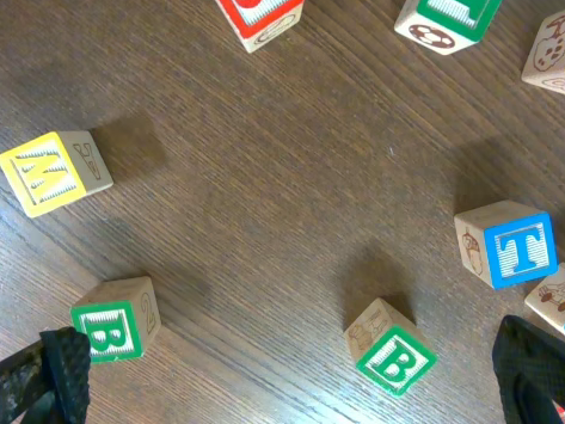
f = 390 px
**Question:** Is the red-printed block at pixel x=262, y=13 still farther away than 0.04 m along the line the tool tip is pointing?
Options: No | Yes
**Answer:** Yes

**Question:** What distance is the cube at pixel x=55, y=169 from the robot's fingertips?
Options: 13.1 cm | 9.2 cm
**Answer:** 13.1 cm

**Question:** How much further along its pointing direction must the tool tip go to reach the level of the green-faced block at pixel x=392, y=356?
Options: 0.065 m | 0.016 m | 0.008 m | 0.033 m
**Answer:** 0.065 m

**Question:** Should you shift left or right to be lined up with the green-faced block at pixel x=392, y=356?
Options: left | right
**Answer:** right

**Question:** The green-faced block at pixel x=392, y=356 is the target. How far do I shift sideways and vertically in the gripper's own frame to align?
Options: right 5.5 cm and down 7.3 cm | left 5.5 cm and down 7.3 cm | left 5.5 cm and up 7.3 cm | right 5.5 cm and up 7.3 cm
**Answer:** right 5.5 cm and down 7.3 cm

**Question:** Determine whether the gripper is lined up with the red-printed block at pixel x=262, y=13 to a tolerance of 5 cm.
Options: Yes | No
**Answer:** No

